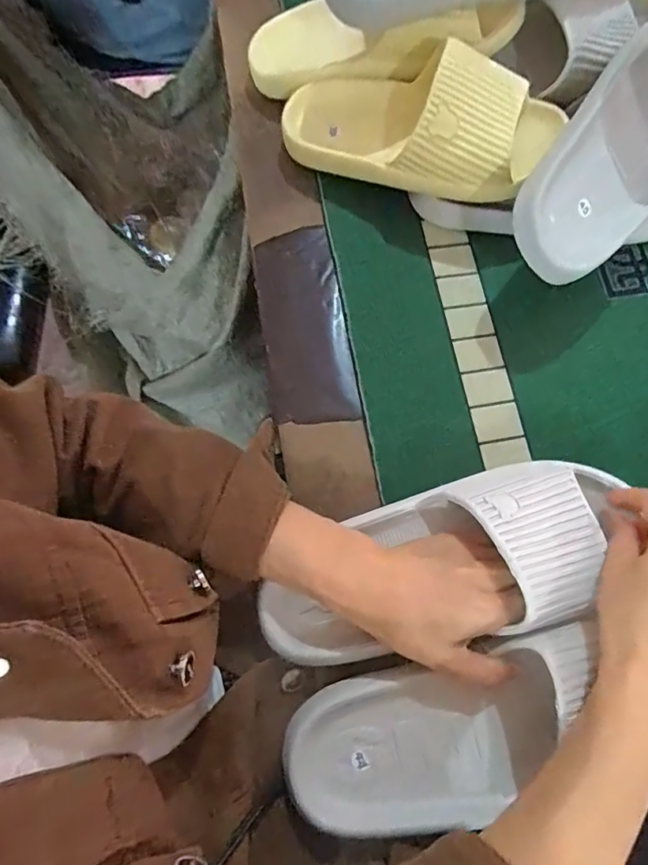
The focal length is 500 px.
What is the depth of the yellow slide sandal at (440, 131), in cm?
40.9
